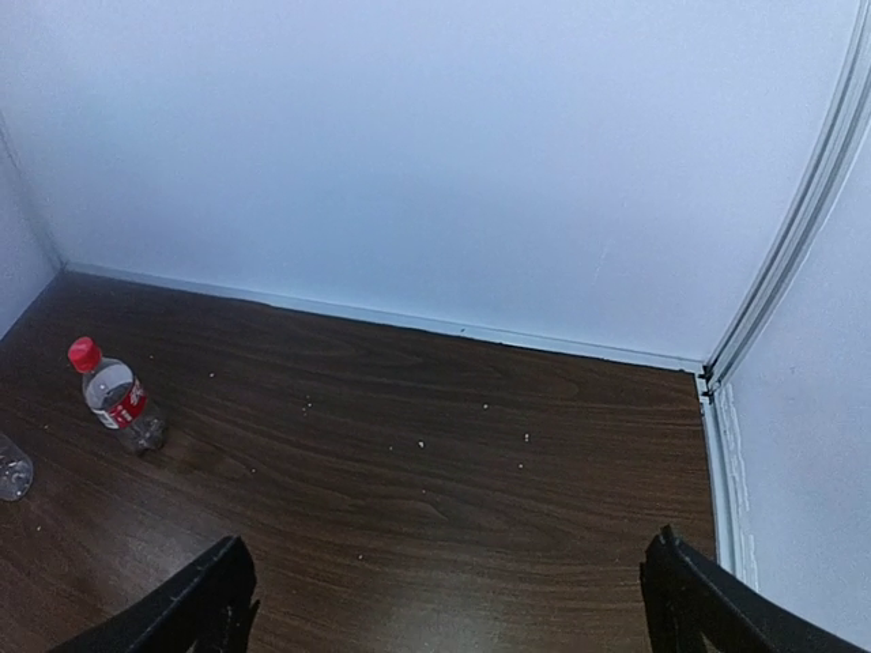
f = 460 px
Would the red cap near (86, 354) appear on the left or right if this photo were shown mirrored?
Right
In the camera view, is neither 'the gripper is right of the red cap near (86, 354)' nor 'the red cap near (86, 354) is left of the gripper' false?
Yes
